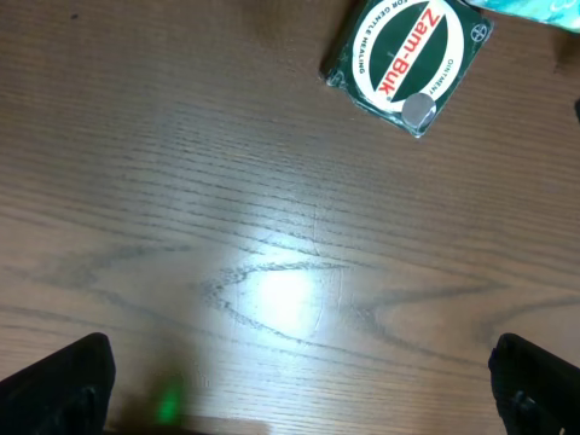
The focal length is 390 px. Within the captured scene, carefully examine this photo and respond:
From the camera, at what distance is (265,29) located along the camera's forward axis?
207 millimetres

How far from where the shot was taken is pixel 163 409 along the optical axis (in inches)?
13.07

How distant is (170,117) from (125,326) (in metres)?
0.162

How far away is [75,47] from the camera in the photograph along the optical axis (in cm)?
21.0

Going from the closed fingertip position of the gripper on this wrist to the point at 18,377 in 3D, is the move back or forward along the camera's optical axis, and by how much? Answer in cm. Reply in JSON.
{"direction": "back", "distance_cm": 2.5}

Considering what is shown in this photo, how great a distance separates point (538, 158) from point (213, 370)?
10.90 inches

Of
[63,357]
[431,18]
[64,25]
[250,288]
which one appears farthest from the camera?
[250,288]

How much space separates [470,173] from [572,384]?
0.195 metres

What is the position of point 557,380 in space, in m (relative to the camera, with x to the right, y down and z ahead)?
(0.049, 0.030, 0.070)

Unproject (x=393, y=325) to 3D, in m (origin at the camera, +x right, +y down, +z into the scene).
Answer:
(0.078, 0.082, 0.294)

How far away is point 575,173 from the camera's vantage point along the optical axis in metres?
0.242

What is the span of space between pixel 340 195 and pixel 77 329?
0.714 ft

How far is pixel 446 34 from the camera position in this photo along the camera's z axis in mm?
183

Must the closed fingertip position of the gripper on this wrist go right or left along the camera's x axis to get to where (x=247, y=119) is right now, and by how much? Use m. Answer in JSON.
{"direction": "left", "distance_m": 0.026}

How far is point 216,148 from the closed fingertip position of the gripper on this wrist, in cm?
16.5

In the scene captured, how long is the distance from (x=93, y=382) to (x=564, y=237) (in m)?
0.291

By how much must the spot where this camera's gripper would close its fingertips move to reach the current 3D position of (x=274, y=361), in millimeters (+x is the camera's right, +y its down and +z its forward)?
(-13, 80, 214)

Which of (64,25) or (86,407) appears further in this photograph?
(64,25)

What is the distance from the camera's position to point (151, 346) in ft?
0.987

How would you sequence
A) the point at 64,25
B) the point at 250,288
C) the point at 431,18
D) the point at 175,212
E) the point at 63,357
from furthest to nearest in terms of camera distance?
the point at 250,288 → the point at 175,212 → the point at 64,25 → the point at 431,18 → the point at 63,357

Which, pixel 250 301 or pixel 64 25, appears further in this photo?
pixel 250 301

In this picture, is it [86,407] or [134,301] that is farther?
[134,301]

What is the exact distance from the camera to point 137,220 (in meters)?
0.255

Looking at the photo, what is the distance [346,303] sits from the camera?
285 mm

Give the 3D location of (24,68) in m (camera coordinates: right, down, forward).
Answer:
(-0.144, -0.081, 0.215)

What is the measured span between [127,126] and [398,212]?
0.173 m

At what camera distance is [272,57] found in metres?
0.213
